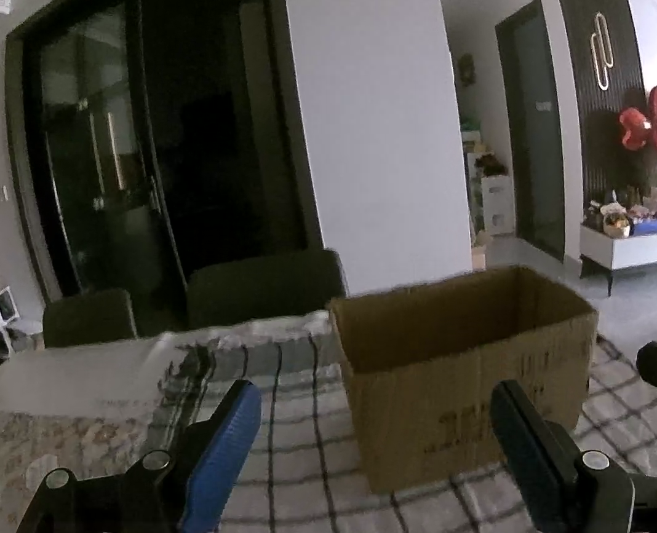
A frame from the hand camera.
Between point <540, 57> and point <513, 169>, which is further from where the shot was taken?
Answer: Point <513, 169>.
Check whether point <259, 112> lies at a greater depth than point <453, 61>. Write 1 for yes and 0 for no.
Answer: 0
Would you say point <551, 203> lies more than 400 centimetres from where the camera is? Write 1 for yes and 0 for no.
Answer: 0
